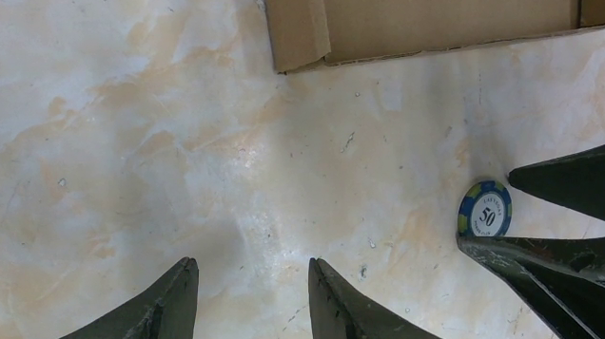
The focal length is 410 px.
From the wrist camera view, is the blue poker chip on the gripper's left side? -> nope
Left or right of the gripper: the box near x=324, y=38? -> right
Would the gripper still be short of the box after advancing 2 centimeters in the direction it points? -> yep
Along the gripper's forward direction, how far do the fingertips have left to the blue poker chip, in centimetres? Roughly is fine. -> 7 centimeters
